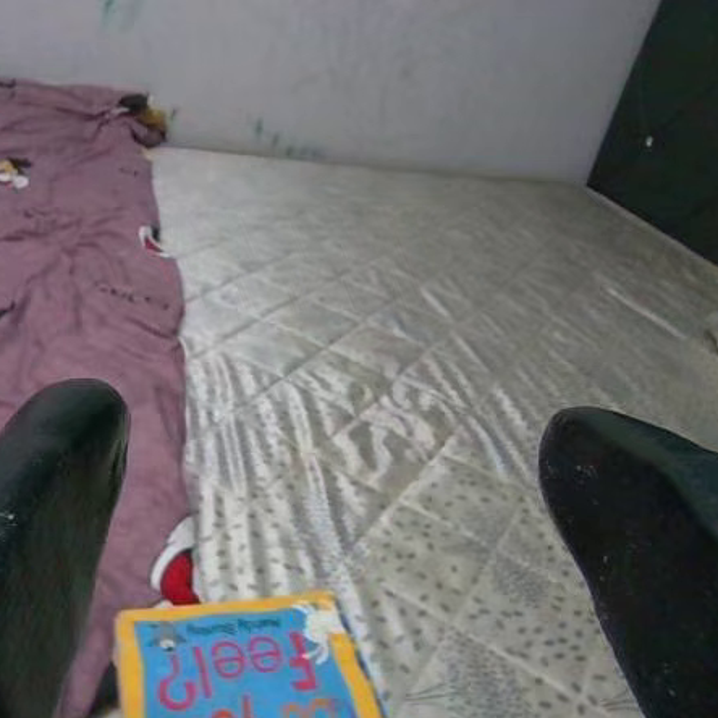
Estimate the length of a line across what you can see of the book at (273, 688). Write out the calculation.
Physical span ~ 15.8 cm
Endpoints: (125, 698), (370, 683)
Span in pixels = sqrt((370 - 125)**2 + (698 - 683)**2) = 245 px
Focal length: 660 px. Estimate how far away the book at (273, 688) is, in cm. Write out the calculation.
Distance = focal length * physical span / span in pixels = 660 * 15.8 / 245 = 42.6 cm
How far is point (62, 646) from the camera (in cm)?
8.0
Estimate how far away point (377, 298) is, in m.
0.935
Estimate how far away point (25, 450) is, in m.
0.075
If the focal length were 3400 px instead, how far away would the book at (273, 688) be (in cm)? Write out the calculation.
Distance = focal length * physical span / span in pixels = 3400 * 15.8 / 245 = 219.3 cm
